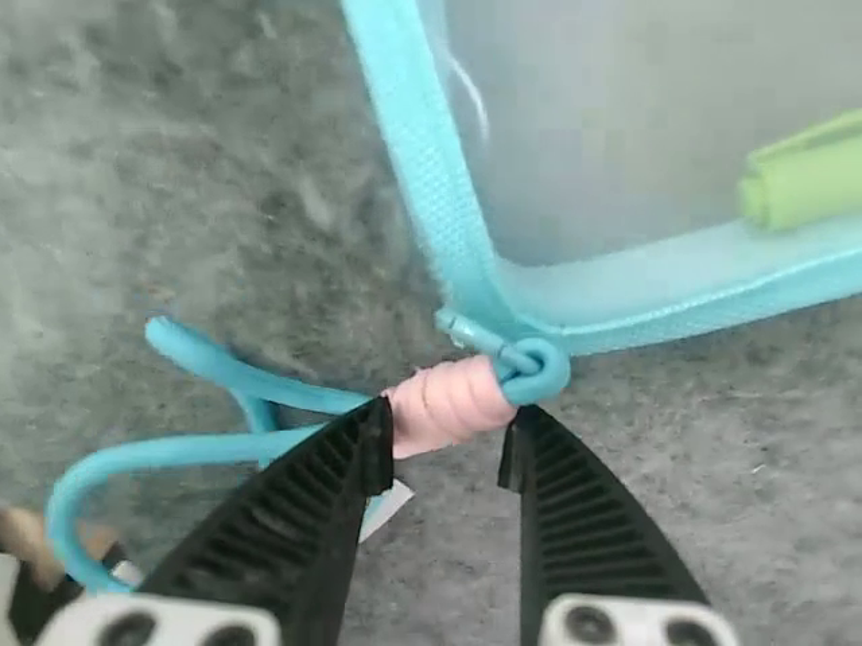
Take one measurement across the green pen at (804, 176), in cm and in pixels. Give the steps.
Actual span ≈ 1.7 cm
Endpoints: (795, 135), (815, 220)
Span in the image = √((815 − 795)² + (220 − 135)²) = 87 px
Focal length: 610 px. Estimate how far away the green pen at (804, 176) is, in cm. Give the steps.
Distance from the camera = focal length × actual span / span in the image = 610 × 1.7 / 87 = 11.9 cm
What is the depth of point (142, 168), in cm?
12.6
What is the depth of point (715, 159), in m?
0.119
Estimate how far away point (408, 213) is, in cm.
12.6
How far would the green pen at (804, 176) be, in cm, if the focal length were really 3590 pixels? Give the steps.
Distance from the camera = focal length × actual span / span in the image = 3590 × 1.7 / 87 = 70.1 cm
